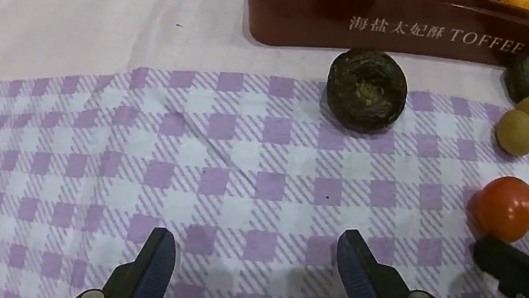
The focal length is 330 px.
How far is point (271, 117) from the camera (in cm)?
15.4
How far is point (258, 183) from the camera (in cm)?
14.2
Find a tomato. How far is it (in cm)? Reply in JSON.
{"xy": [506, 207], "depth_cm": 11.1}
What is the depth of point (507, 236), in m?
0.111
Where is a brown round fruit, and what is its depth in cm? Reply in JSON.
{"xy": [515, 128], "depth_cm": 13.0}
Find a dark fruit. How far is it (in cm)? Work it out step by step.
Location: (365, 86)
Edges: (366, 49), (366, 132)
Size in pixels = 132 - 49 = 83 px
True size ~ 3.7 cm
Depth = focal length * true size / size in pixels = 330 * 3.7 / 83 = 14.7 cm
